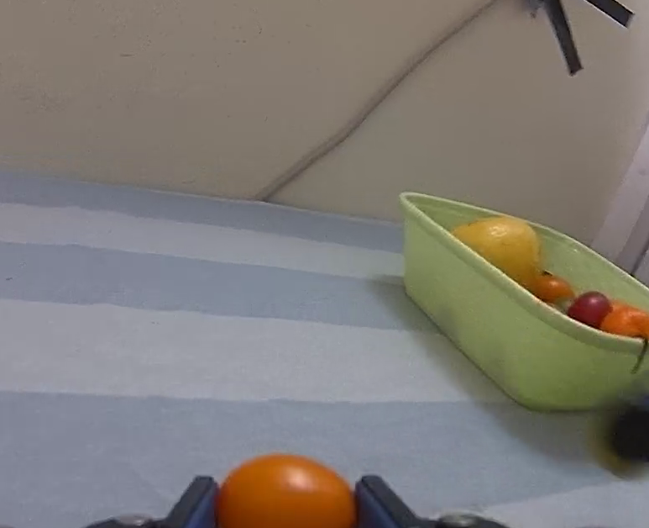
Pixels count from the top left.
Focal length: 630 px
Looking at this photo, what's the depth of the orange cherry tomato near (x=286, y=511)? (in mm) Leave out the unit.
135

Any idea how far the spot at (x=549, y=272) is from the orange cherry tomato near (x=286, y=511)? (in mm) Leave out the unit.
376

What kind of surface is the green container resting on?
It rests on a flat surface covered with a blue-grey and whitish striped cloth.

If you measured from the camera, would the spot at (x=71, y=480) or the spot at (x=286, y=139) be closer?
spot at (x=71, y=480)

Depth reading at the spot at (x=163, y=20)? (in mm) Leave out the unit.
399

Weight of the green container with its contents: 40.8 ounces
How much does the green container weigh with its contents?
The green container and its contents weigh 40.8 ounces.

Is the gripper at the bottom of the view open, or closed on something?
Closed on a round orange item

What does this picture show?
A gripper holds a shiny orange fruit that looks like a tomato above a striped cloth, with a green container of fruit to the right and a plain wall behind.

